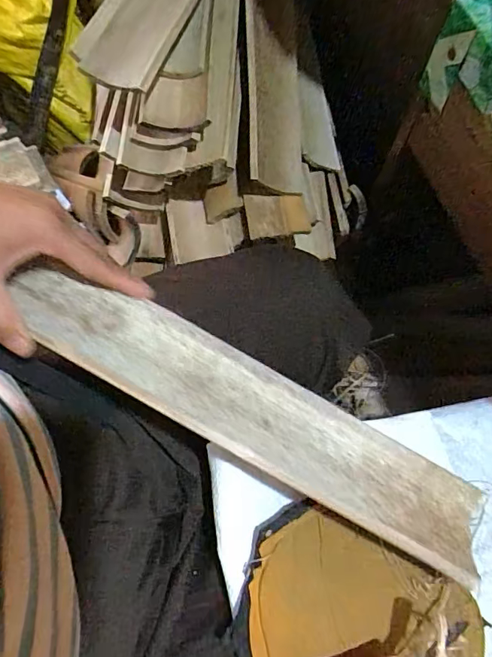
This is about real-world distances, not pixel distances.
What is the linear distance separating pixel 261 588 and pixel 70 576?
0.131 meters

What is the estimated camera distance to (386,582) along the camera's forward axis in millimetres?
339

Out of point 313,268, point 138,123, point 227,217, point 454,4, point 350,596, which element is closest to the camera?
point 350,596

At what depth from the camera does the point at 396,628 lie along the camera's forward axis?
32.5 centimetres

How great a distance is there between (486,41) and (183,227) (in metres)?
0.349

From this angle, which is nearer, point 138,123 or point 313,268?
point 138,123

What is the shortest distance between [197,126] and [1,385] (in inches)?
12.07

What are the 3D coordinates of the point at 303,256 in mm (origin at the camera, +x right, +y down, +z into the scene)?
(62, -78, 521)

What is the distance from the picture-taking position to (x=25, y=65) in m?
0.824

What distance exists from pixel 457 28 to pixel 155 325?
0.340 meters

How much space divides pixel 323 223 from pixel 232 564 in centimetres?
39.1

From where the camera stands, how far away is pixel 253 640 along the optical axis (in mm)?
307

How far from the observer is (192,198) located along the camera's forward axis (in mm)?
584

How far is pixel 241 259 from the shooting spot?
502 mm

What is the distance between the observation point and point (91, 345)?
32.2 centimetres

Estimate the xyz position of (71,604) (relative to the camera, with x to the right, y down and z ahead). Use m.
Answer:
(-0.091, 0.144, 0.248)

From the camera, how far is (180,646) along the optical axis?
12.38 inches

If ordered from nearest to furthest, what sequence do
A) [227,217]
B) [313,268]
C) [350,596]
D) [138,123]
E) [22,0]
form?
[350,596] → [138,123] → [313,268] → [227,217] → [22,0]

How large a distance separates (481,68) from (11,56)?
77.9 cm

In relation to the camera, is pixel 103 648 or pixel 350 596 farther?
pixel 350 596

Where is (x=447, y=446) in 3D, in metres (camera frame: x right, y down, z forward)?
(0.188, 0.110, 0.450)

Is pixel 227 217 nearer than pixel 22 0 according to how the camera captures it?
Yes

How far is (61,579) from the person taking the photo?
25.1 cm
